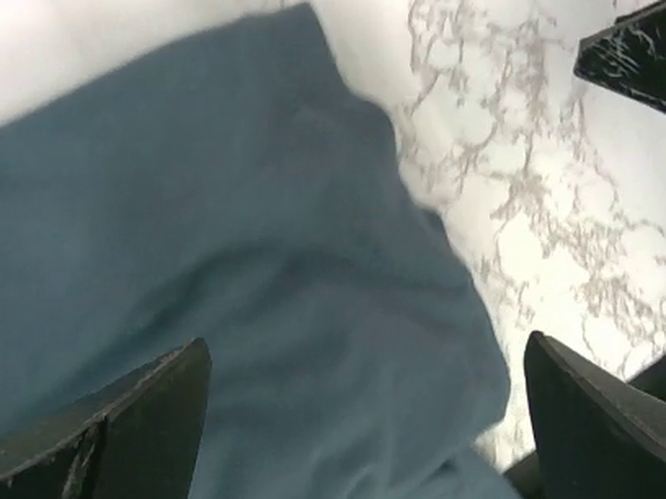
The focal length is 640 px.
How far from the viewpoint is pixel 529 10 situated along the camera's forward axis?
31.0 centimetres

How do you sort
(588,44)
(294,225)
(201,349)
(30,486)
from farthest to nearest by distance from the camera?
(294,225)
(588,44)
(201,349)
(30,486)

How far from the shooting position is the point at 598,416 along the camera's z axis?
0.097m

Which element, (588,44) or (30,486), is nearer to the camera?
(30,486)

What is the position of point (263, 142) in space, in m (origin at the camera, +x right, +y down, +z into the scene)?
(-0.025, -0.039, 0.240)

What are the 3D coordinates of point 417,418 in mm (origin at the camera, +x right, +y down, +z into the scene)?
(32, 65, 240)

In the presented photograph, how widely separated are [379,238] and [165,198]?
0.083m

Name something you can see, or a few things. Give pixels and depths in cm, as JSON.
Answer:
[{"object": "shirt", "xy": [216, 289], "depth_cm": 22.6}]

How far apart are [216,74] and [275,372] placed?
0.112 m

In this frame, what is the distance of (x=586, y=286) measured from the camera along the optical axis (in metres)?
0.316

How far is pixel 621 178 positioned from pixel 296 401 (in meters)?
0.210

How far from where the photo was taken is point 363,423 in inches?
8.92

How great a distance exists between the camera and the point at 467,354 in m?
0.276

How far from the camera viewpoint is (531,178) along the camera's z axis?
309 mm

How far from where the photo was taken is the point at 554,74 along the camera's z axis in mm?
313

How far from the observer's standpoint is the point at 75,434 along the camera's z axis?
0.298 ft

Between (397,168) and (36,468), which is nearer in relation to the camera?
(36,468)

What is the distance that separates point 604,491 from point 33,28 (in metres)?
0.256
